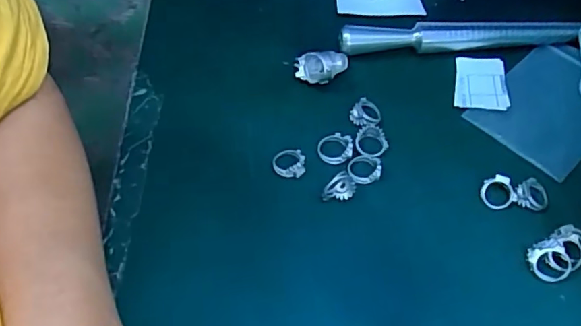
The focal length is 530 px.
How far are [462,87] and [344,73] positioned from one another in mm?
88

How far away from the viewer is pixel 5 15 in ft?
0.737

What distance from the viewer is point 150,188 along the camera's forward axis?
344mm

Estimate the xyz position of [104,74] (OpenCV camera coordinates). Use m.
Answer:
(-0.490, -0.234, 1.392)

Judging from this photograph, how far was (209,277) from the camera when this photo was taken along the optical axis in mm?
309

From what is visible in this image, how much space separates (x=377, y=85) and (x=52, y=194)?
24.0cm

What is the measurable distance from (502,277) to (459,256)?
27 mm

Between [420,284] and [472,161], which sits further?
[472,161]

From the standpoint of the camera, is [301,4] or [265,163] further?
[301,4]

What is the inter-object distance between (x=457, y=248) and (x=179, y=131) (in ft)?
0.658

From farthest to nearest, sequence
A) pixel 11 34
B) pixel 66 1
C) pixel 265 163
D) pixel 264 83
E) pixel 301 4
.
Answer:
pixel 66 1
pixel 301 4
pixel 264 83
pixel 265 163
pixel 11 34

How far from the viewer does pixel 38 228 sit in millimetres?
224

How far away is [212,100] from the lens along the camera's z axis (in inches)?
15.34

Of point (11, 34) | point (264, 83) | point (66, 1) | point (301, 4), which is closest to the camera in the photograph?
point (11, 34)

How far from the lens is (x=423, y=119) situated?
37.8cm

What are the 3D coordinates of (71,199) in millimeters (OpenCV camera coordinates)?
(-101, 17, 243)

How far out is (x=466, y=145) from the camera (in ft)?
1.207

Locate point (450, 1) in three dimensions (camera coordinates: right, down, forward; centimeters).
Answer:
(13.7, -13.8, 45.0)

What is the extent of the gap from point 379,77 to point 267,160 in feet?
0.360

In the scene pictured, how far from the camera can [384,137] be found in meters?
0.364

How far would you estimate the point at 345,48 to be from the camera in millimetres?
398

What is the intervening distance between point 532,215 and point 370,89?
139mm
